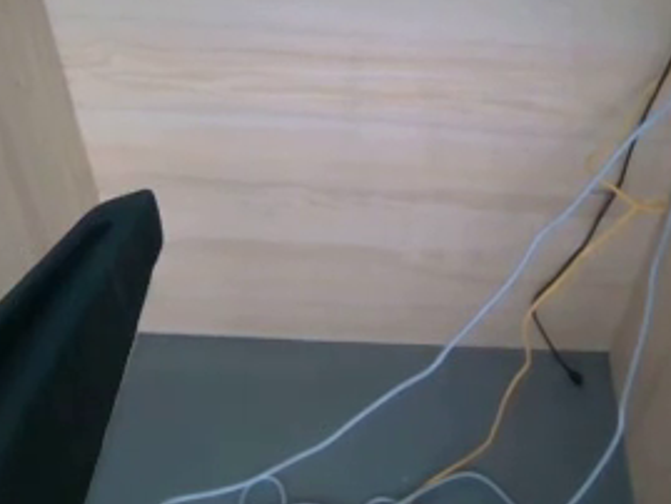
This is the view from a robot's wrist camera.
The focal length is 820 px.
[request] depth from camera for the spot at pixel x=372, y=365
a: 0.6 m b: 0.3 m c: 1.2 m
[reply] c: 1.2 m
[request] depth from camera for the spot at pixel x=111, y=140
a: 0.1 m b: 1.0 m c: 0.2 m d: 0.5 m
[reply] b: 1.0 m
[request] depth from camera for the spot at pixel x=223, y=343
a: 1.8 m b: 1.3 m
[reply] b: 1.3 m
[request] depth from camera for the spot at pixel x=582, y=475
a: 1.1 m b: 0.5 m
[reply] a: 1.1 m
